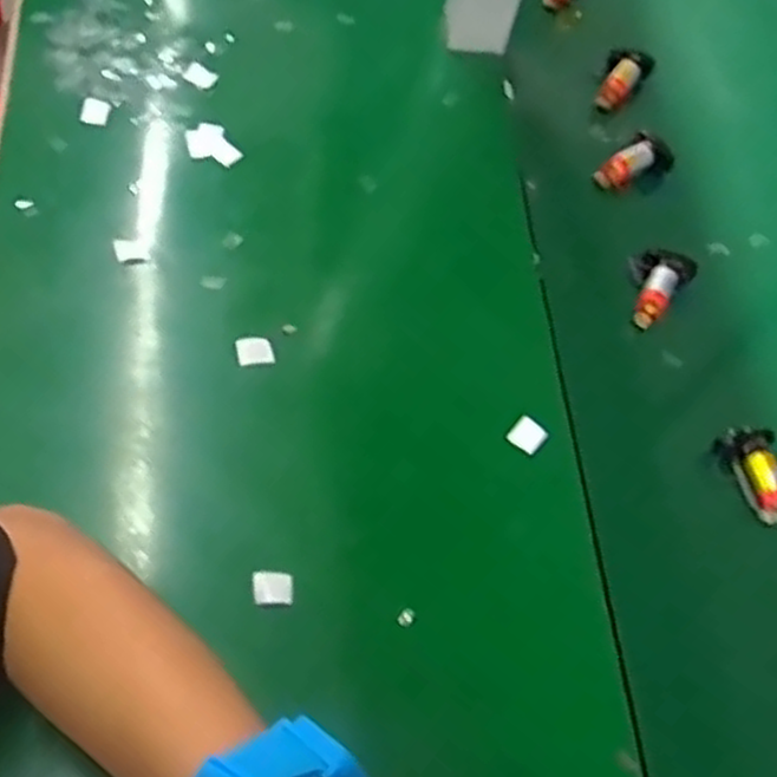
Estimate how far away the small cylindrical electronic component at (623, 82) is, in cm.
62.3
